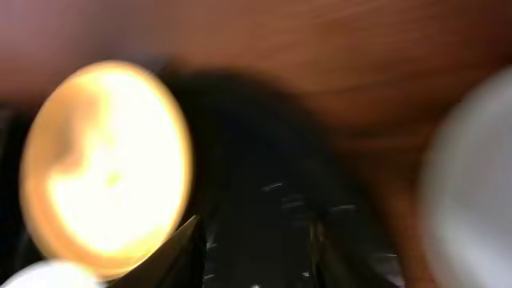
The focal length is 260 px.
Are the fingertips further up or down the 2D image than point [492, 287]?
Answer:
The fingertips are further up in the 2D image.
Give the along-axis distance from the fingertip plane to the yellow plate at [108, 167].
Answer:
About 15 cm, forward only.
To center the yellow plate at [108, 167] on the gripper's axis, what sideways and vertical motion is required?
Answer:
The gripper should go 14 cm to the left and 6 cm down.
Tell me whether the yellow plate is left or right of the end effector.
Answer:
It's left for the yellow plate.
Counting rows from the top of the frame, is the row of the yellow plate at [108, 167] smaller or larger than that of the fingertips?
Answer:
The row number is smaller for the yellow plate at [108, 167].
